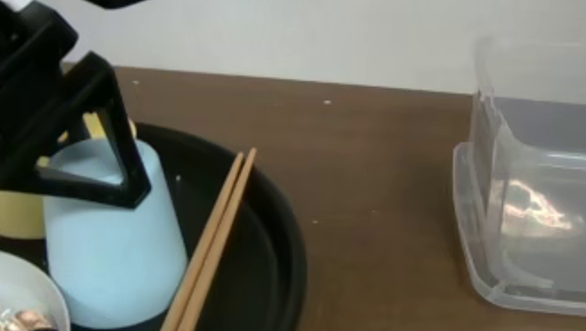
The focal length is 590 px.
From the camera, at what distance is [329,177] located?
46.5 cm

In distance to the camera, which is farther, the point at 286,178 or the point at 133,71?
the point at 133,71

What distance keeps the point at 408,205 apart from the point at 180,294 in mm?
184

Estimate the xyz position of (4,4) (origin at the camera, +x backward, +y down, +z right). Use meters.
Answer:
(-0.242, -0.065, -0.115)

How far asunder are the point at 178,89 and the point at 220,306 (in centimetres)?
31.9

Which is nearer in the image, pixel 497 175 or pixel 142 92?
pixel 497 175

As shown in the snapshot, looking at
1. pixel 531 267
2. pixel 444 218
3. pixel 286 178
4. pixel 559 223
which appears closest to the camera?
pixel 559 223

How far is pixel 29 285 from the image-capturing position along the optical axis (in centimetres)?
33.0

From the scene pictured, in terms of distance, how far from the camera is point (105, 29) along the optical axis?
639mm

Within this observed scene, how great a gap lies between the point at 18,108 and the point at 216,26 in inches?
15.73

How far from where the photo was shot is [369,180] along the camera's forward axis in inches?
18.23

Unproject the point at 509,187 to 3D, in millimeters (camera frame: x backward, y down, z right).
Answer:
(-300, 12, 115)

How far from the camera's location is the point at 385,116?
1.833 ft

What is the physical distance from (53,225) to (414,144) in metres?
0.311

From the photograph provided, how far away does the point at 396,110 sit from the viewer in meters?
0.571

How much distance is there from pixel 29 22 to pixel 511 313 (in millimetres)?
291

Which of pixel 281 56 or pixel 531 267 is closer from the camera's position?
pixel 531 267

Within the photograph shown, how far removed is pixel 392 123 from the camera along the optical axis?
21.55 inches

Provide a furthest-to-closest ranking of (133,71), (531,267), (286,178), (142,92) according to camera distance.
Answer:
(133,71), (142,92), (286,178), (531,267)

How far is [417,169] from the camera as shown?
47.7 cm

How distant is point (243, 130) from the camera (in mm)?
535

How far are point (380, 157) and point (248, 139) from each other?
0.381 ft

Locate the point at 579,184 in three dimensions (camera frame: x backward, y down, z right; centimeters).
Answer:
(-28.7, 1.0, 14.7)
